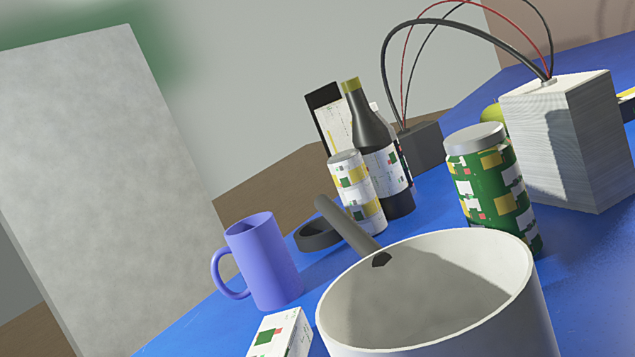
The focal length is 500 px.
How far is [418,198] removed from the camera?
0.851 metres

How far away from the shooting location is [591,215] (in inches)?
22.57

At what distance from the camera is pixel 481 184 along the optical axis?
510 millimetres

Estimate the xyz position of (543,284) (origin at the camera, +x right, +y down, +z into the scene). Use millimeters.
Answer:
(219, 103, 485)

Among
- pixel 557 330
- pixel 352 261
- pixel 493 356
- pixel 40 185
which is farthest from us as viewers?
pixel 40 185

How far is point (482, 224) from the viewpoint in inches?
20.75

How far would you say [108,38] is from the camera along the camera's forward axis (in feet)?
6.226

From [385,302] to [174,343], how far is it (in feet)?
1.147

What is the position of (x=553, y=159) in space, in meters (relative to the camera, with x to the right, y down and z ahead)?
(0.280, -0.022, 0.593)

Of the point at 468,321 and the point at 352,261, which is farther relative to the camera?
the point at 352,261

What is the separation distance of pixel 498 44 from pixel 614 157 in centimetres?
19.1

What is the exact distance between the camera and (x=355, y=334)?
0.447m

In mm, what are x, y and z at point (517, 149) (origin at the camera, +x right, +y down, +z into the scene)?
(258, -37, 644)

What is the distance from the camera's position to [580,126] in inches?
21.50

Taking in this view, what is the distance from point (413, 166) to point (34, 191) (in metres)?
1.304

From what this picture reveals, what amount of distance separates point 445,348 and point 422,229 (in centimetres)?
42.4

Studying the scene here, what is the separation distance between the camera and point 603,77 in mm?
550

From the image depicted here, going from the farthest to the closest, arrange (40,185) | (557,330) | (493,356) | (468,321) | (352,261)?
(40,185) > (352,261) > (468,321) > (557,330) > (493,356)

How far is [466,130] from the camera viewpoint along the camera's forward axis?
544 mm

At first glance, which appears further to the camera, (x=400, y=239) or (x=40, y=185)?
(x=40, y=185)

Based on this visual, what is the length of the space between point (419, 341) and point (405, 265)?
0.071 metres

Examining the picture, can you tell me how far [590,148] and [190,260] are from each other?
1721 mm

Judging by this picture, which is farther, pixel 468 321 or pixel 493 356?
pixel 468 321
